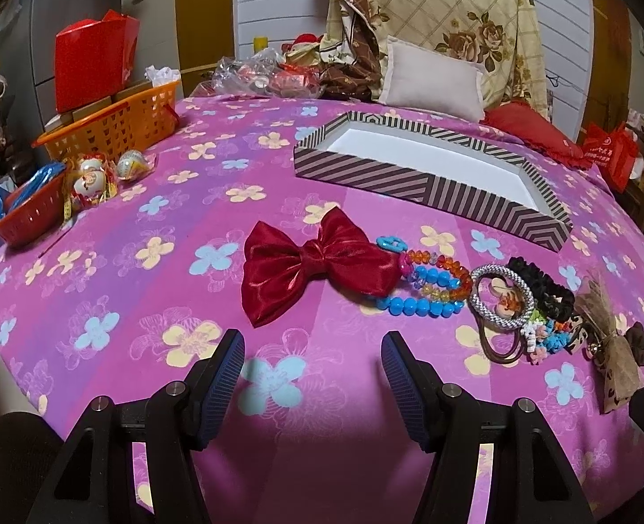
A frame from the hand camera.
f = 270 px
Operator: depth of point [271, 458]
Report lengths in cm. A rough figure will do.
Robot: Approximately 10 centimeters.
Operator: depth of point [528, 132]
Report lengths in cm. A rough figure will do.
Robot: Approximately 61 centimeters.
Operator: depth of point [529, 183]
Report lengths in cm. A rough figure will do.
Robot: Approximately 33 centimeters.
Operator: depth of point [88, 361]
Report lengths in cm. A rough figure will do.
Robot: Approximately 12 centimeters.
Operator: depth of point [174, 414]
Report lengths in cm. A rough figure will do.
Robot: Approximately 6 centimeters.
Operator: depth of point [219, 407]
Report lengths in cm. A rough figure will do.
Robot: Approximately 8 centimeters.
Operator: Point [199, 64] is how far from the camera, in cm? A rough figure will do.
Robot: The camera is 102 centimeters from point [199, 64].
